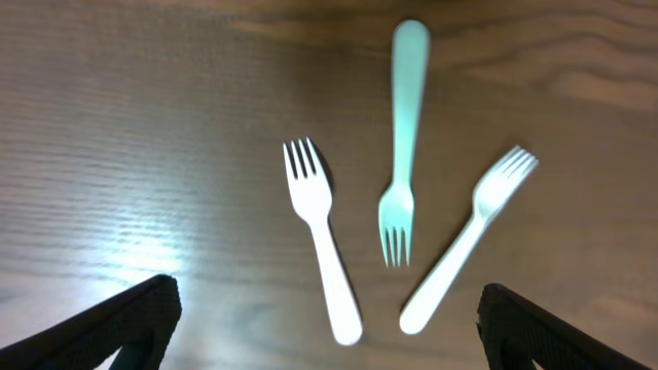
Operator: Robot, is the white handle at (428, 296) under 8 centimetres from your finger tips? Yes or no?
Robot: No
Operator: Should the hand be moved left or right to match up with the fork at (506, 175)?
Robot: Right for the fork at (506, 175).
Operator: How far does the hand need to go straight ahead to be even with the fork at (506, 175)?
Robot: Approximately 15.5 centimetres.
